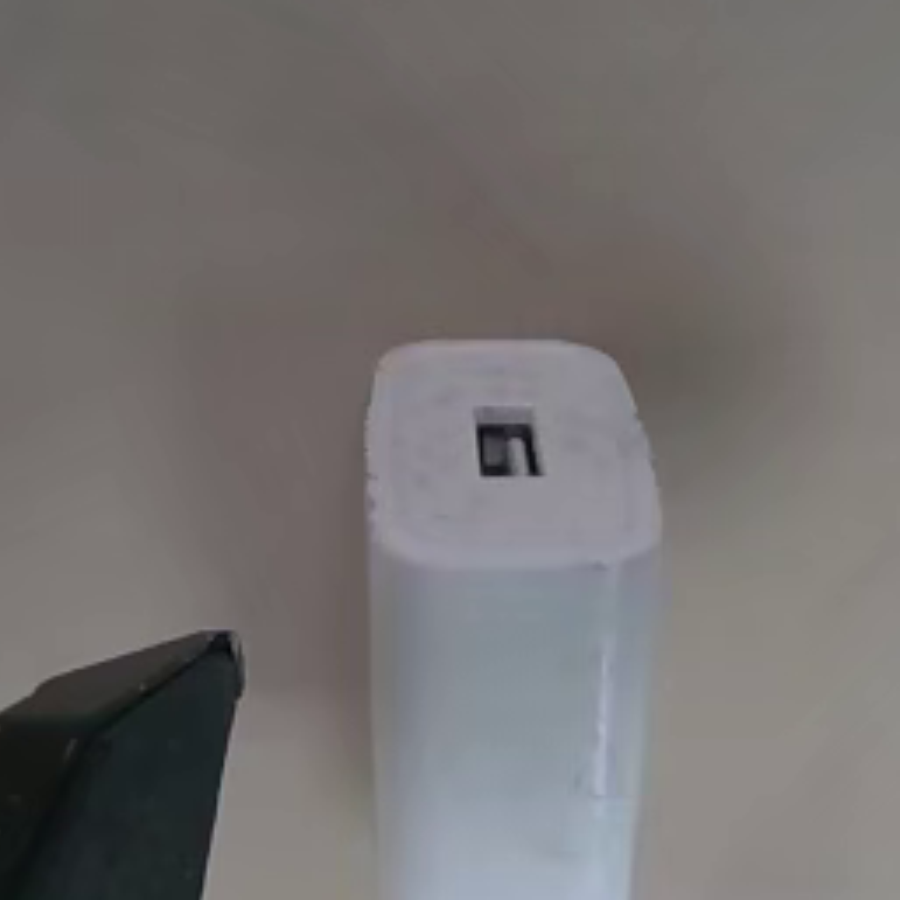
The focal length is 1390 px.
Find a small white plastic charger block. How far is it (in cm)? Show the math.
Location: (509, 467)
Edge pixels: (372, 661), (649, 661)
Size in the image = 649 − 372 = 277 px
Physical size ≈ 2.2 cm
Depth = focal length × physical size / size in the image = 1390 × 2.2 / 277 = 11.0 cm
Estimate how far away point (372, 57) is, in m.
0.11
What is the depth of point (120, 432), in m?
0.13
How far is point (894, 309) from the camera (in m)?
0.13
